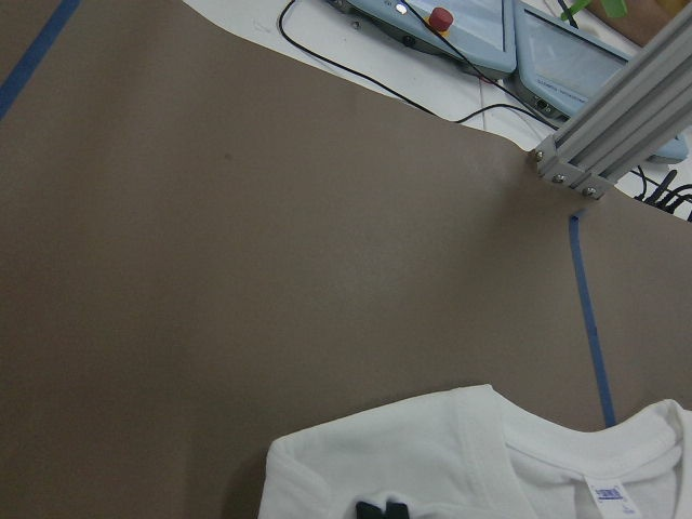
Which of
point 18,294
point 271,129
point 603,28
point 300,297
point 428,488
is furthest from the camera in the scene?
point 603,28

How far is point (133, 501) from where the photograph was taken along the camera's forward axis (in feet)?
0.67

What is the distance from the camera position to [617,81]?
1.179 feet

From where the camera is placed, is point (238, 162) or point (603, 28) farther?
point (603, 28)

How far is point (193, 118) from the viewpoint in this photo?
31.5 cm

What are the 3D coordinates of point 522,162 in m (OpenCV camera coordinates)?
(0.150, -0.085, 0.427)

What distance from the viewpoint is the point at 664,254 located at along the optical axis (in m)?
0.45

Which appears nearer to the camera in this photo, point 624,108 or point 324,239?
point 324,239

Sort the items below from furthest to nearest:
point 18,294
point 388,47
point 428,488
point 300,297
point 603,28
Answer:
point 603,28 → point 388,47 → point 300,297 → point 428,488 → point 18,294

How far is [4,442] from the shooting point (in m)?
0.20

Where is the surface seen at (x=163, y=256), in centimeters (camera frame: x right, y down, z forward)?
(-9.5, -0.3, 26.2)

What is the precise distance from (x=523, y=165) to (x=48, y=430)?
1.249 ft

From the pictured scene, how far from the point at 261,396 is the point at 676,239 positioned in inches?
16.64

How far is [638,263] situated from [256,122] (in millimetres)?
333

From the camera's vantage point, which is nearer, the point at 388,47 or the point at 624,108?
the point at 624,108

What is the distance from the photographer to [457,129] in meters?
0.42

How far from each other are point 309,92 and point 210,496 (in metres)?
0.27

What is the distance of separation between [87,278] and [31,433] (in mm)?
73

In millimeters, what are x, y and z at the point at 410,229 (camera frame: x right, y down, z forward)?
(43, -22, 341)

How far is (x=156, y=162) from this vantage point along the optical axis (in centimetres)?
28.9

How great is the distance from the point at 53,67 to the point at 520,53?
0.60m

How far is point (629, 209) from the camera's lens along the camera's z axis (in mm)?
460

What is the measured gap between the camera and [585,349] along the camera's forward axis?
0.35 meters
